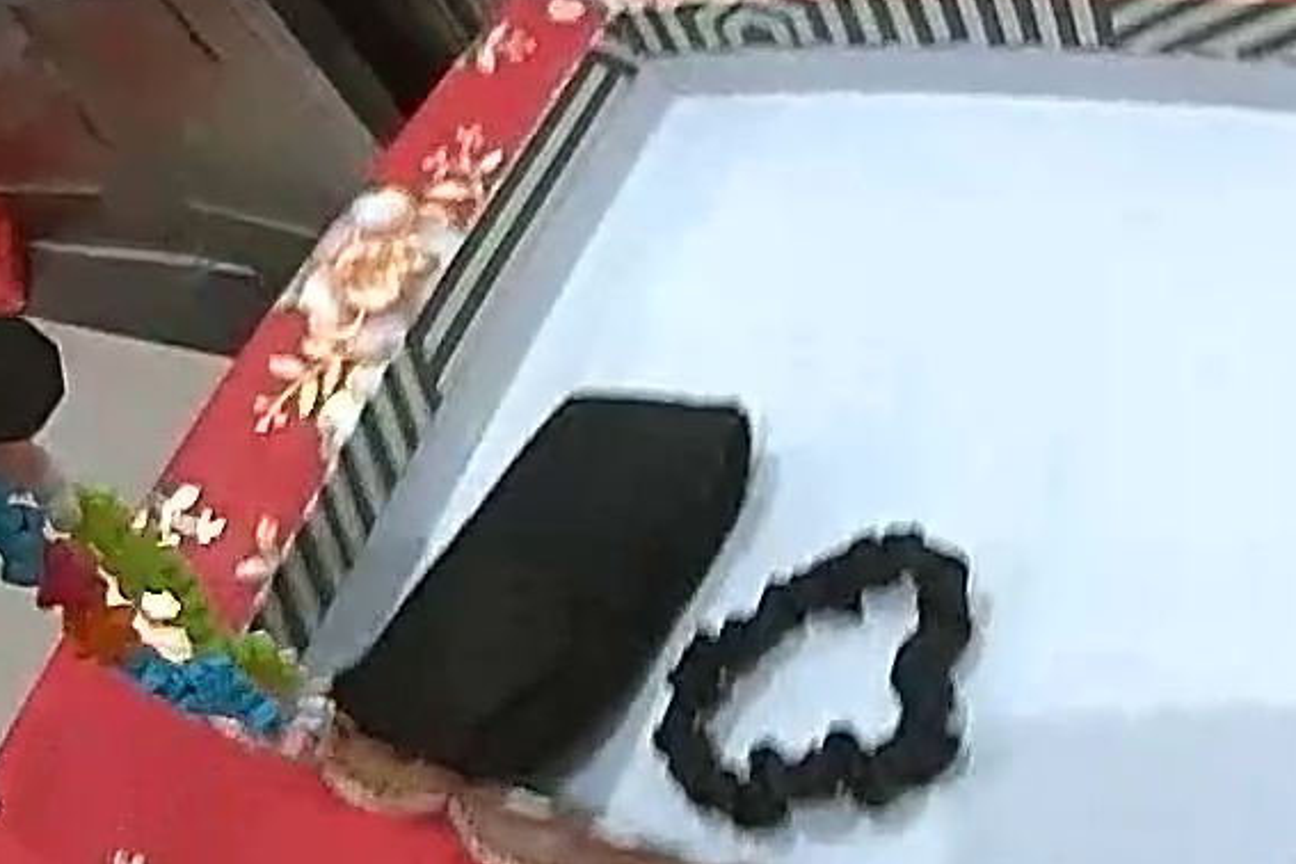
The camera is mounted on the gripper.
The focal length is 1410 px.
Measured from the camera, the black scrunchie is 265 mm away.
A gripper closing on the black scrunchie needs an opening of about 67 mm.
